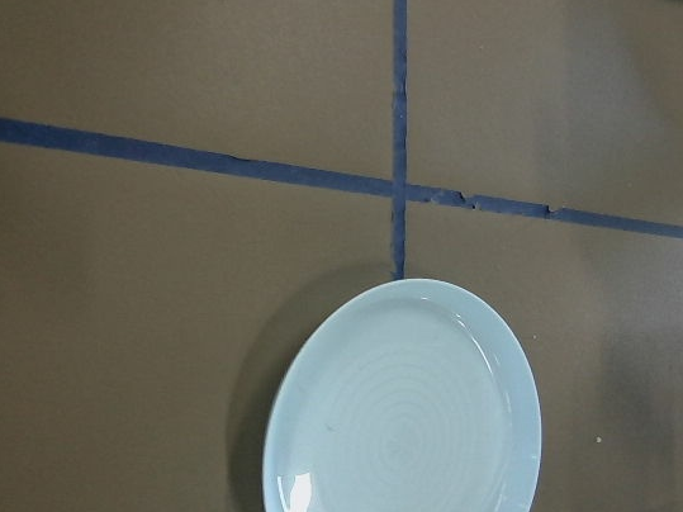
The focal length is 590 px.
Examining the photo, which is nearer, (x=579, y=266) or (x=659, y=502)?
(x=579, y=266)

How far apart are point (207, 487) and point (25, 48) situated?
0.696 ft

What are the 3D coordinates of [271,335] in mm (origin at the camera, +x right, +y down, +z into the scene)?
(-35, 40, 300)

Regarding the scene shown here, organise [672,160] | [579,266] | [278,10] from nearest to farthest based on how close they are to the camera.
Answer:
1. [278,10]
2. [579,266]
3. [672,160]

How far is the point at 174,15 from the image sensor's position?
0.282m

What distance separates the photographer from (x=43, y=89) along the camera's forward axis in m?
0.251

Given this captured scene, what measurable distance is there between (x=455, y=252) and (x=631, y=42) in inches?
10.05

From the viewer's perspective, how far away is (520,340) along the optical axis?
391 mm

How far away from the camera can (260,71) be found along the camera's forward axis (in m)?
0.304

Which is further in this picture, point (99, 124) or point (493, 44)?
point (493, 44)

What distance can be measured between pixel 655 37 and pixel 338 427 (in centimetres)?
41.6

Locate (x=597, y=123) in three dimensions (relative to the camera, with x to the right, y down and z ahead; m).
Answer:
(0.192, -0.099, 0.443)

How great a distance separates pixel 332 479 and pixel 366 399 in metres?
0.045

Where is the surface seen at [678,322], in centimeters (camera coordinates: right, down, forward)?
(27.8, 5.5, 48.7)

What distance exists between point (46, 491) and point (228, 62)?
0.696ft

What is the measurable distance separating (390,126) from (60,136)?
0.177 m

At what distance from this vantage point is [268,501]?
281 mm

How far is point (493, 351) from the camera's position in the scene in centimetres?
36.7

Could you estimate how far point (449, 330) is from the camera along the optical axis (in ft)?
1.165

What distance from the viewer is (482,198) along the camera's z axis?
0.379 m

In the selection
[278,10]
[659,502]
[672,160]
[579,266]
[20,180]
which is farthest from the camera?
[672,160]

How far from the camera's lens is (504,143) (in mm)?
392

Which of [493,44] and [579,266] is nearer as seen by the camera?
[493,44]
